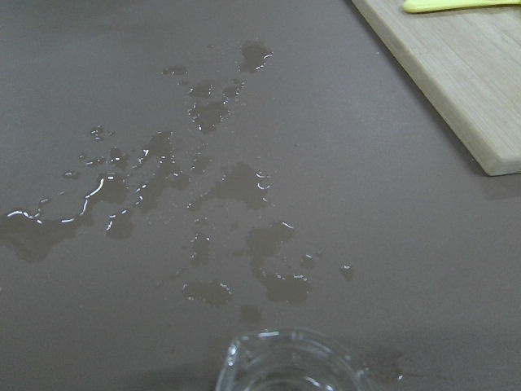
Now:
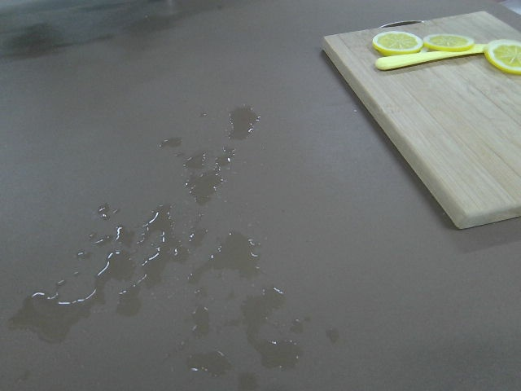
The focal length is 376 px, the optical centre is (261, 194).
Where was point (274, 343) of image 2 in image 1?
[281, 277]
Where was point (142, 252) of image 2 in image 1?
[138, 177]
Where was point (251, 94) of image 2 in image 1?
[264, 29]
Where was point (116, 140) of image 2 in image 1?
[113, 64]
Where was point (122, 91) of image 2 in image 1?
[123, 17]
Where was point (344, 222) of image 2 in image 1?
[363, 161]
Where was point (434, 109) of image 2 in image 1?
[465, 54]
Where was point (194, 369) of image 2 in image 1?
[191, 298]
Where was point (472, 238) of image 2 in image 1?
[503, 185]
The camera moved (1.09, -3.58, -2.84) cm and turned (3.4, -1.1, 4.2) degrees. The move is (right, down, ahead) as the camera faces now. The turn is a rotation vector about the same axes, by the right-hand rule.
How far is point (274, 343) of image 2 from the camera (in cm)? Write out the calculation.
Same point in image 1: (281, 277)
Lens distortion: small
Without the rotation = (281, 277) rotated by (-3.4, 1.1, -4.2) degrees = (296, 299)
Shift in y = 299 - 343 = -44 px
Pixels from centre = 299 - 194 = 105 px
Depth = (focal length · move down - pixels from centre · move ahead) / shift = (376 · (-3.58) - 105 · (-2.84)) / (-44) = (-1346.08 - (-298.2)) / (-44) = -1047.88 / (-44) = 23.8 cm
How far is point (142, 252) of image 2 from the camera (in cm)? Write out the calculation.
Same point in image 1: (138, 177)
Lens distortion: small
Without the rotation = (138, 177) rotated by (-3.4, 1.1, -4.2) degrees = (146, 208)
Shift in y = 208 - 252 = -44 px
Pixels from centre = 208 - 194 = 14 px
Depth = (focal length · move down - pixels from centre · move ahead) / shift = (376 · (-3.58) - 14 · (-2.84)) / (-44) = (-1346.08 - (-39.76)) / (-44) = -1306.32 / (-44) = 29.7 cm
